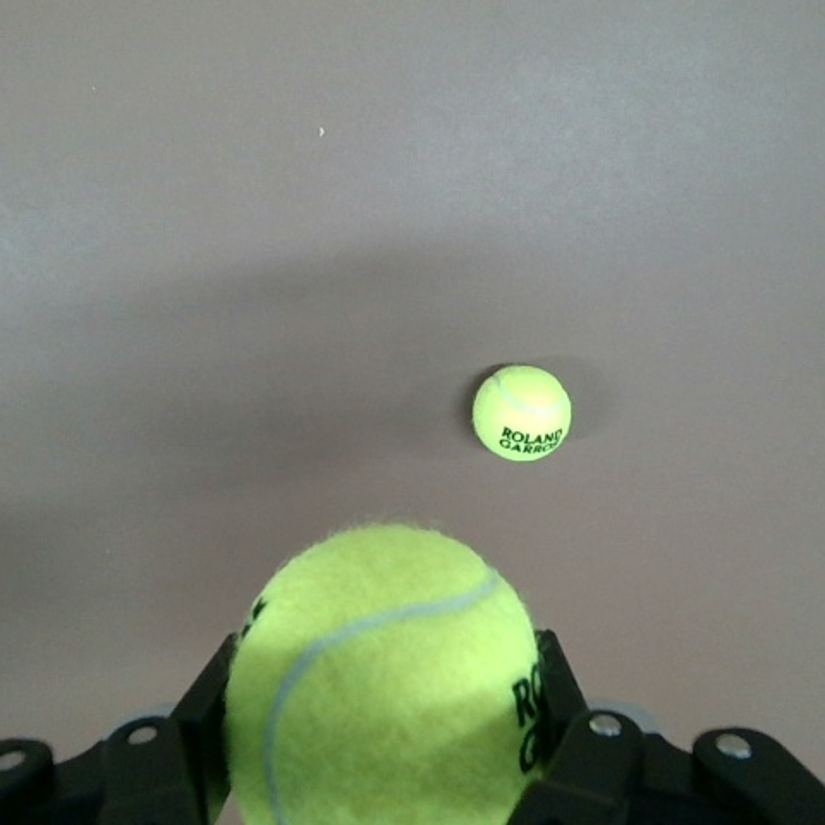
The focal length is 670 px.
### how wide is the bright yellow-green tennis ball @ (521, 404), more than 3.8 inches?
no

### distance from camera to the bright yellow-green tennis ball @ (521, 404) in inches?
Estimated at 17.3 inches.

